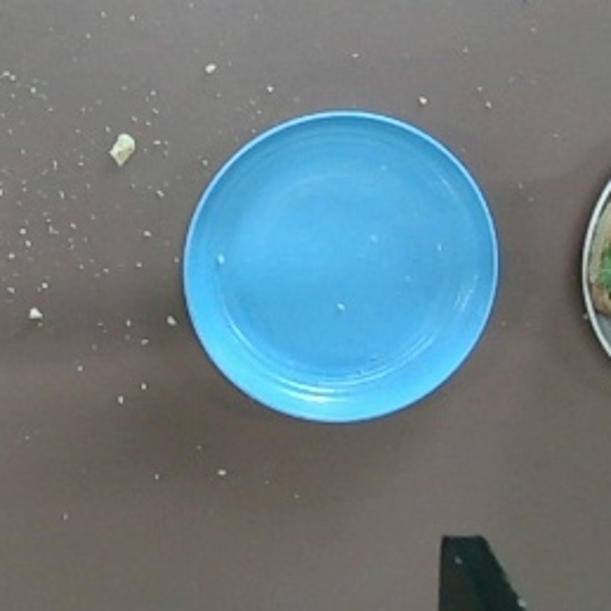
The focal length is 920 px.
Q1. is the blue plate at x=343, y=237 thinner than 50 cm across
True or false?
A1. True.

Q2. Need depth of the blue plate at x=343, y=237 from the camera. Give it in centimeters. Number only.
A2. 58.6

